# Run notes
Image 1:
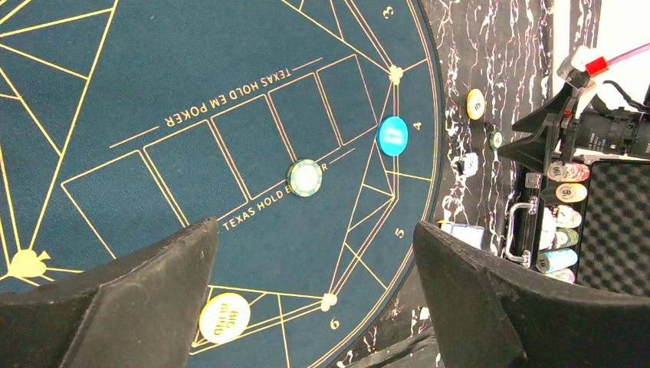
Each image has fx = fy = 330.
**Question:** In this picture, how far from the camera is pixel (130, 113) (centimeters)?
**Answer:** 26.6 cm

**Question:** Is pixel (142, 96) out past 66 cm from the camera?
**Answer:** No

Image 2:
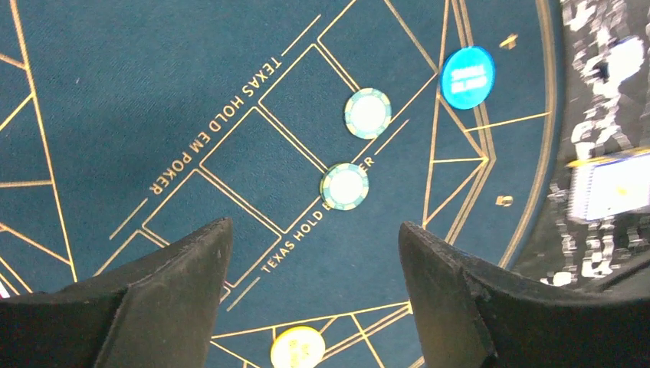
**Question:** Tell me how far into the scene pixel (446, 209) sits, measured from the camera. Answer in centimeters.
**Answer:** 31.6 cm

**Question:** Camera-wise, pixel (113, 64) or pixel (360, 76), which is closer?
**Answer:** Pixel (113, 64)

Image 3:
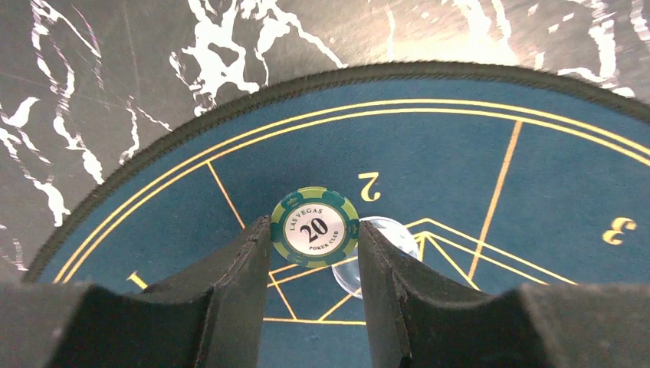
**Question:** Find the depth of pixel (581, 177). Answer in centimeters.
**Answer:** 17.8 cm

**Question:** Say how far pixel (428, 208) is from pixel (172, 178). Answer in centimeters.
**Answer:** 14.4 cm

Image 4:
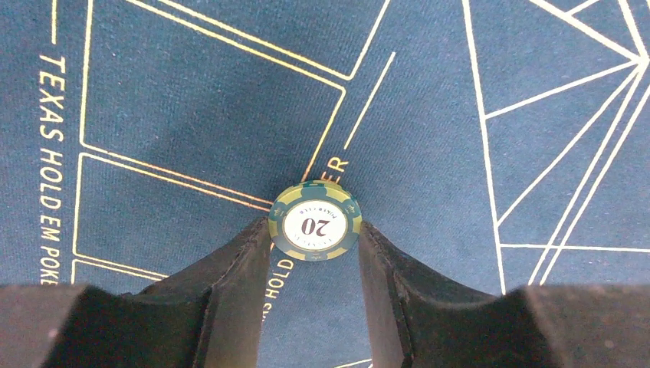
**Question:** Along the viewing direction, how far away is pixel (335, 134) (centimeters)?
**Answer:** 13.4 cm

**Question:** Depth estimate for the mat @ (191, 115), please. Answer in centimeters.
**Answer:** 12.6 cm

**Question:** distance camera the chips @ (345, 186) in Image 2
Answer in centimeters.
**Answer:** 27.3 cm

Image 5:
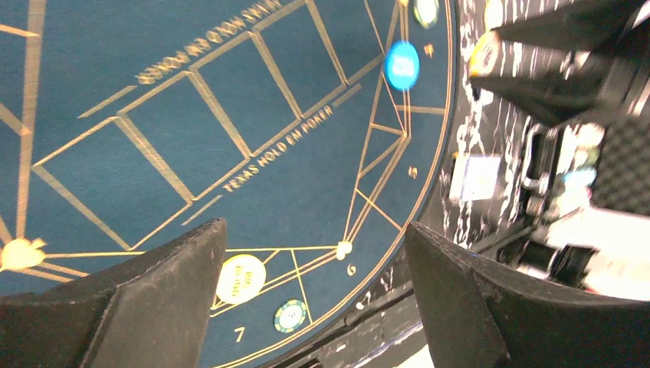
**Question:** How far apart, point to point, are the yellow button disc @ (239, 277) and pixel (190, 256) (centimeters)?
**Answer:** 22.4 cm

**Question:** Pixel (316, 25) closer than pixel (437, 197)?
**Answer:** Yes

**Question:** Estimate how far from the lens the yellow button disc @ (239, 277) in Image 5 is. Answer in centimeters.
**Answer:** 32.0 cm

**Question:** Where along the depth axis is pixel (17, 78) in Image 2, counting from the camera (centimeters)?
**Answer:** 19.9 cm

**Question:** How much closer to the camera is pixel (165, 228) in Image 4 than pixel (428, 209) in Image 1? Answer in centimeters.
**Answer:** 33.3 cm

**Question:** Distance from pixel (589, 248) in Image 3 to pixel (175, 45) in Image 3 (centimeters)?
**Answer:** 25.5 cm

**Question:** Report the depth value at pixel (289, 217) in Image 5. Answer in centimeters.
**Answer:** 34.3 cm

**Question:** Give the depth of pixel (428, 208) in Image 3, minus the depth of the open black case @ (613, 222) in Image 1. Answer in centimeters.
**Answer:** -51.4 cm

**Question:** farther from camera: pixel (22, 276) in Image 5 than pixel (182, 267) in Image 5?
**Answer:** Yes

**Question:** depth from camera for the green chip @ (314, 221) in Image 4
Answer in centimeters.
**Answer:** 14.1 cm

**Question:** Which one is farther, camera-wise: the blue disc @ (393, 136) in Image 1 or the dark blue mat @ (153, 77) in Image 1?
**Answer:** The blue disc

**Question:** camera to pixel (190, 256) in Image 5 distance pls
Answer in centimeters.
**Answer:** 10.9 cm

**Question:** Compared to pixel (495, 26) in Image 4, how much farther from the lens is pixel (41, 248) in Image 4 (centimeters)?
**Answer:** 4.3 cm

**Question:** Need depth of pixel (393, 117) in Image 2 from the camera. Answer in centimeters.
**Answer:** 27.5 cm

